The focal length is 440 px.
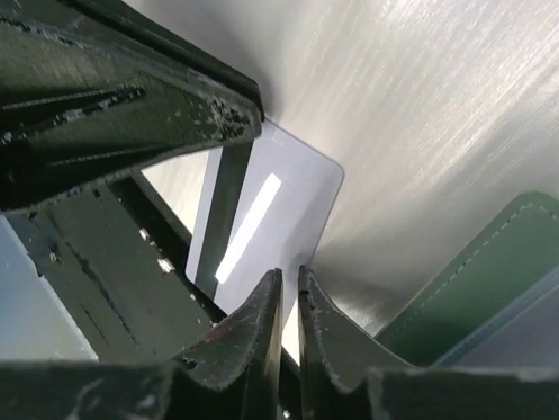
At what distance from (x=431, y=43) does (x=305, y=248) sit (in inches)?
2.88

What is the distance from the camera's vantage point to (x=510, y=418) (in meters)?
0.030

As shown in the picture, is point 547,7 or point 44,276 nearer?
point 547,7

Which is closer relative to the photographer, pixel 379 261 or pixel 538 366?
pixel 538 366

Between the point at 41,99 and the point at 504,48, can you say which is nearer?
the point at 504,48

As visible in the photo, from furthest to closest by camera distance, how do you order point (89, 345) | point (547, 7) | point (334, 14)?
point (89, 345), point (334, 14), point (547, 7)

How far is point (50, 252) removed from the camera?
0.883 feet

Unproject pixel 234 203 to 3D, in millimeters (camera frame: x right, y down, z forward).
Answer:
(-16, -2, 163)

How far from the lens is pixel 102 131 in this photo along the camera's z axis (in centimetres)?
12.7

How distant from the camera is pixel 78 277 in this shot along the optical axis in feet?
0.845

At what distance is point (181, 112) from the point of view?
0.412ft

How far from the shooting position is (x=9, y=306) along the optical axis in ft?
1.202

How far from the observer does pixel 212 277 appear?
0.608 ft

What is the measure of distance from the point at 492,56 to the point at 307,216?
70 mm

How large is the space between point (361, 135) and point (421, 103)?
1.9cm

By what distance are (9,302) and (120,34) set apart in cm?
33.0

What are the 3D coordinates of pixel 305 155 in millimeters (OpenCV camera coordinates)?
(8, -17, 136)

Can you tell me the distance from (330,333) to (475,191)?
0.050 m

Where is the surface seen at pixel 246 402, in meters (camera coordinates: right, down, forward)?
(-0.005, 0.028, 0.063)

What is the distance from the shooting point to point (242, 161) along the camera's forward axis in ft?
0.506

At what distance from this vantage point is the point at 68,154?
131 millimetres

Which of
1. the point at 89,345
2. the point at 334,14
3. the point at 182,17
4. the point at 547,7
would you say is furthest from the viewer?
the point at 89,345

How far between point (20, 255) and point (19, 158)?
0.721 ft
